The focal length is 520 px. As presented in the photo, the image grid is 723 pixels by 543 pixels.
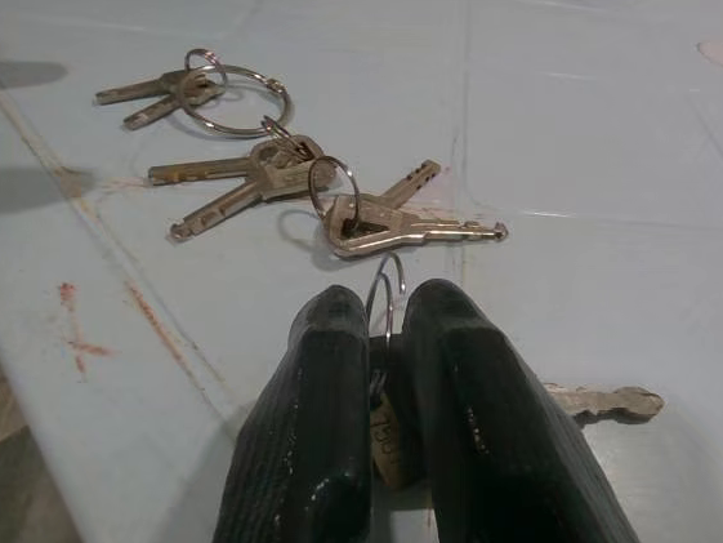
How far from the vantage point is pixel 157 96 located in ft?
0.627

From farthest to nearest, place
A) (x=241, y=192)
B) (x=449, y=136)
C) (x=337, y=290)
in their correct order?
(x=449, y=136)
(x=241, y=192)
(x=337, y=290)

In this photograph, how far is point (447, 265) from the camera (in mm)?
146

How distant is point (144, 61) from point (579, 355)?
7.43 inches

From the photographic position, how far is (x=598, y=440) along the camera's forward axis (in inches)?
4.44

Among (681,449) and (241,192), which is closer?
(681,449)

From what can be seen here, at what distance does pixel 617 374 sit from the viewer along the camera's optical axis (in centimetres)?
12.6

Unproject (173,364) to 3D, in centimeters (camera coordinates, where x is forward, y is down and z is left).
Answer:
(11.4, 2.0, 4.1)

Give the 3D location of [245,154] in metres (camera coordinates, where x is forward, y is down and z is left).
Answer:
(0.172, -0.039, 0.039)

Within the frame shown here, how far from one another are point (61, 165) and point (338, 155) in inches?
3.38

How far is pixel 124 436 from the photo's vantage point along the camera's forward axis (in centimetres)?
10.0

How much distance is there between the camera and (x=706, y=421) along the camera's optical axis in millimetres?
121

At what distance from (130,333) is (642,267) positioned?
0.143m

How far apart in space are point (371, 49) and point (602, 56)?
13.1cm

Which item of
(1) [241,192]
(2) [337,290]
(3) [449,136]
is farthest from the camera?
(3) [449,136]

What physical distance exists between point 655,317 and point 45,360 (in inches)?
5.94

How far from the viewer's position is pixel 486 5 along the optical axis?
315 millimetres

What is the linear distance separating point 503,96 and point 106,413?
0.652 feet

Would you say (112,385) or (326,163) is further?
(326,163)

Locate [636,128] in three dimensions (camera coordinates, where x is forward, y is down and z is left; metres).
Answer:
(0.227, -0.061, -0.117)

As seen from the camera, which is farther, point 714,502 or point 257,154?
point 257,154

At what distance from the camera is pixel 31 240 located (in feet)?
0.437

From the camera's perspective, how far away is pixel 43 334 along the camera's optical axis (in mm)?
114
